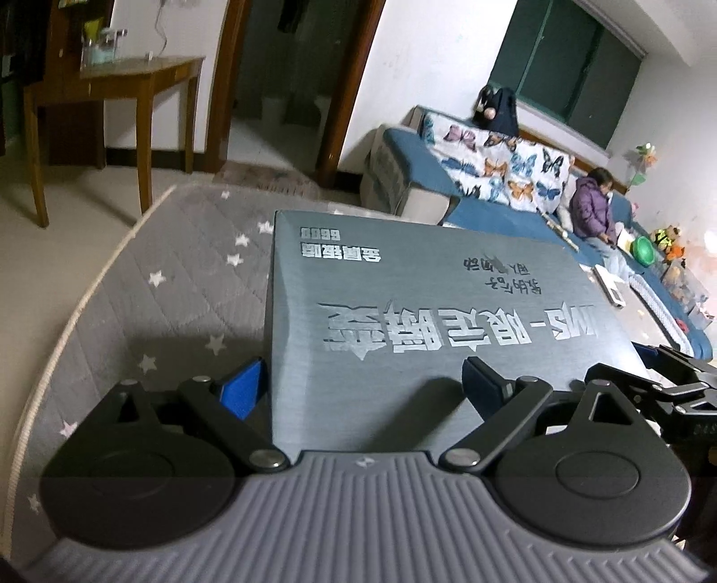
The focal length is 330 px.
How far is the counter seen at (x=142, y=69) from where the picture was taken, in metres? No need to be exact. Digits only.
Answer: 0.86
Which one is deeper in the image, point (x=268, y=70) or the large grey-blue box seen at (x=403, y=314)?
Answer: point (x=268, y=70)
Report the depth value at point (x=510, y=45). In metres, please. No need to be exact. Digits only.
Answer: 2.01
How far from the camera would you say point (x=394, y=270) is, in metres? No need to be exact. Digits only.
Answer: 0.16
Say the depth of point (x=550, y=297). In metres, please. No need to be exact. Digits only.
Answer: 0.18
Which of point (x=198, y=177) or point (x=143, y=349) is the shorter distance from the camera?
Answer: point (x=143, y=349)
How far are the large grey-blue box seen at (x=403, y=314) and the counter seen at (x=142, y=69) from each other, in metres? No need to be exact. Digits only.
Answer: 1.41
